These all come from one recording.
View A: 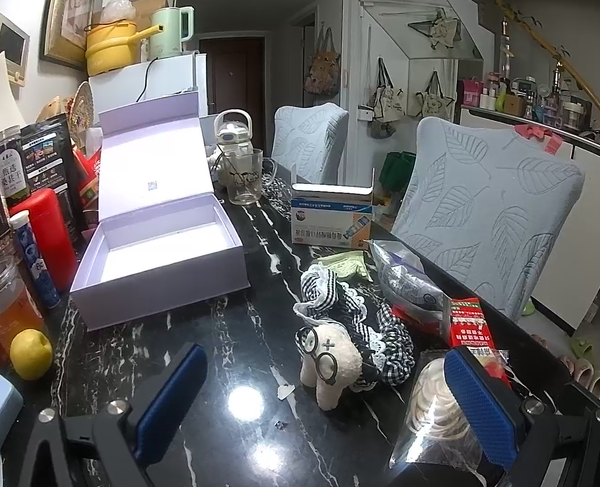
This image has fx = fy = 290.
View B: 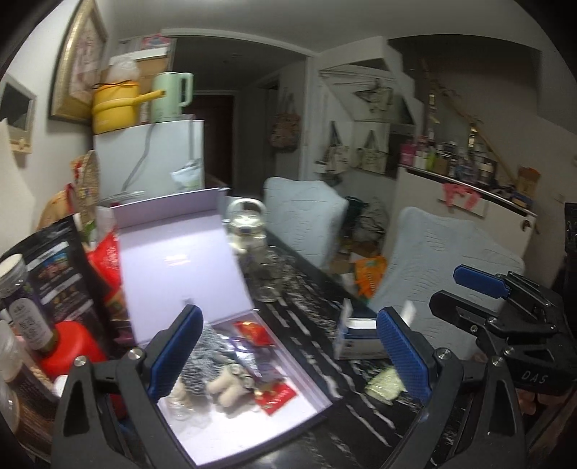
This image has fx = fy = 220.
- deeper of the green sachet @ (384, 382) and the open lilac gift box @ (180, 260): The open lilac gift box.
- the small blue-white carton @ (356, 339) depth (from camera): 0.3 meters.
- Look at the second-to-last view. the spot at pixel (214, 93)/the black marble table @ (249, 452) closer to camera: The black marble table @ (249, 452).
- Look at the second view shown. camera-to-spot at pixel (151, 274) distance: 0.3 meters.
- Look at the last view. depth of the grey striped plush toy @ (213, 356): 0.3 meters.
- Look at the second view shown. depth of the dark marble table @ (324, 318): 0.5 meters.
